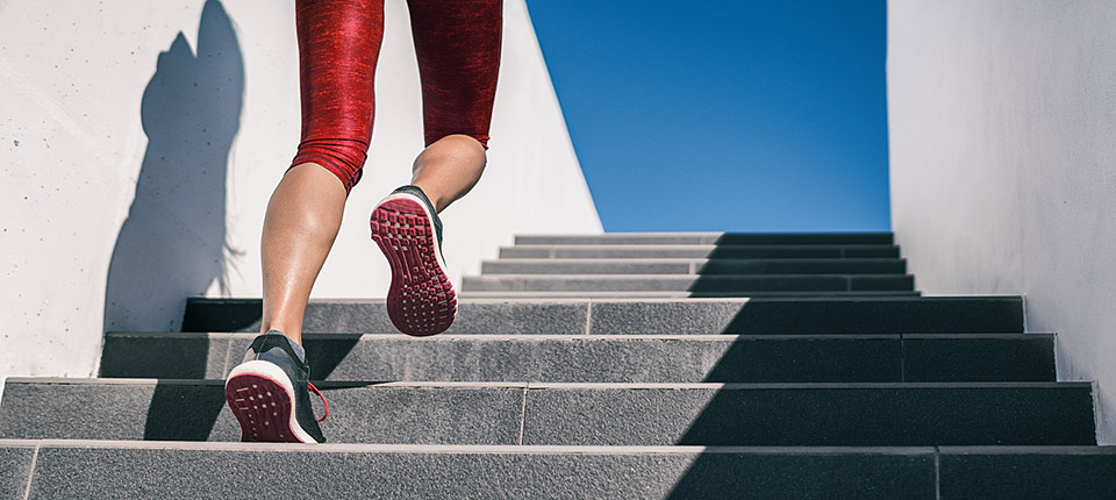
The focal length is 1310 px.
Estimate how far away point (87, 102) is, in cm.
267.0
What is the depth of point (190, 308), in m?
3.097
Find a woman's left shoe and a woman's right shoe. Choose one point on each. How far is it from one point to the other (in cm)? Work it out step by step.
Woman's left shoe: pixel (273, 393), depth ≈ 188.9 cm
Woman's right shoe: pixel (414, 263), depth ≈ 214.4 cm
Gap across the image ≈ 25.4 cm
Depth gap = 214.4 - 188.9 = 25.5 cm
Total distance = √(gap across the image² + depth gap²) = √(25.4² + 25.5²) = 36.0 cm
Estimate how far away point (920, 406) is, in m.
2.270
